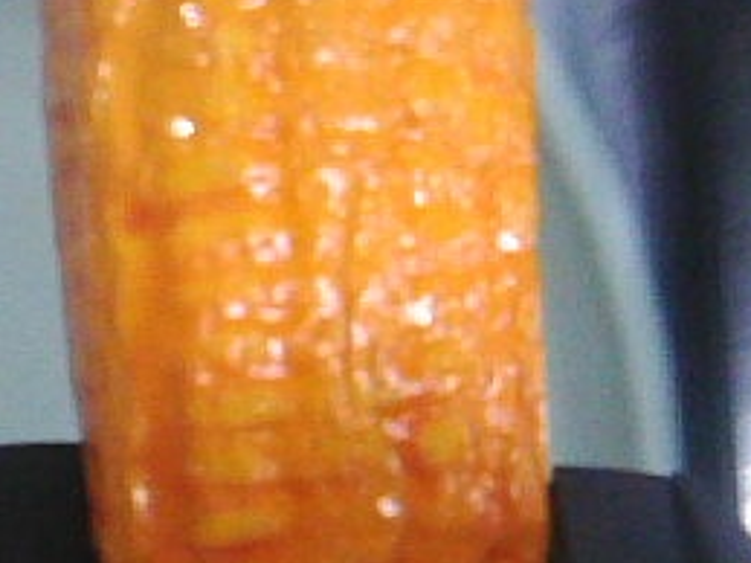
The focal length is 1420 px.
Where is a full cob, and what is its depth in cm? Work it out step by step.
Pixel: (308, 280)
Opposite edges: (69, 317), (541, 301)
Apparent size = sqrt((541 - 69)**2 + (317 - 301)**2) = 472 px
Real size ~ 3.3 cm
Distance = focal length * real size / apparent size = 1420 * 3.3 / 472 = 9.9 cm
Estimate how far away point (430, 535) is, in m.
0.09
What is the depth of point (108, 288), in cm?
9.2
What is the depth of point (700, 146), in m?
0.17
